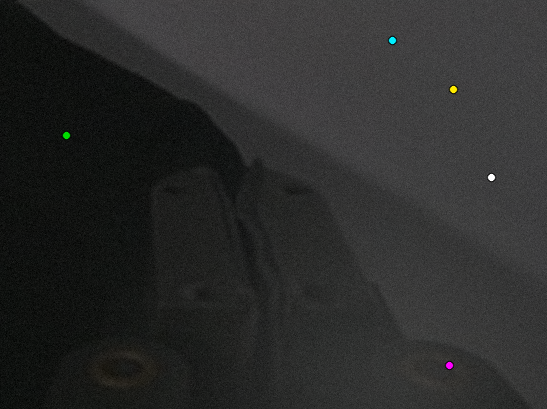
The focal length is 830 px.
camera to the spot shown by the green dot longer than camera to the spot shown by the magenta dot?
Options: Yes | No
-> Yes
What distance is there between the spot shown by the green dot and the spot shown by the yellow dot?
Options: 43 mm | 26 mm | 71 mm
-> 71 mm
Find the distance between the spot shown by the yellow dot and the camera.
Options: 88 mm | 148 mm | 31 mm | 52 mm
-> 148 mm
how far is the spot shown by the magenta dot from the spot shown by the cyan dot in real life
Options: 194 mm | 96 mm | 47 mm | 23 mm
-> 96 mm
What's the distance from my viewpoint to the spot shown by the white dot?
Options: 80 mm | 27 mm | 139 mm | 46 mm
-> 139 mm
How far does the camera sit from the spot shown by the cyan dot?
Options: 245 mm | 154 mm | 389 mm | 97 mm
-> 154 mm
